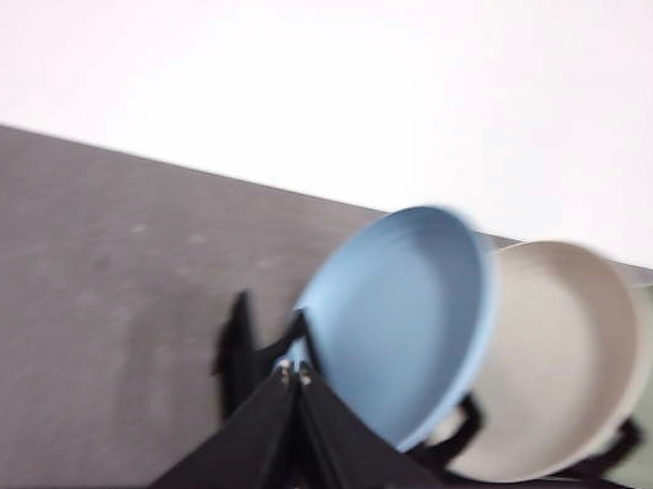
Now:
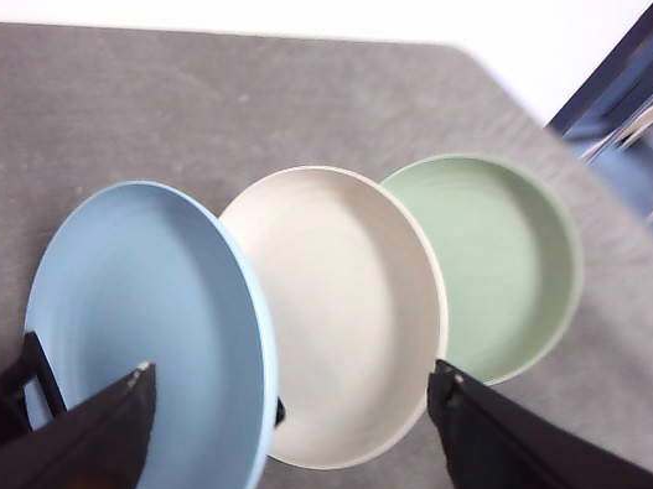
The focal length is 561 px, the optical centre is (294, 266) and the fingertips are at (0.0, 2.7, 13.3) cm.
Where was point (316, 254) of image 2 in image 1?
[535, 316]
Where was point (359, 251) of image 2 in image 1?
[571, 318]
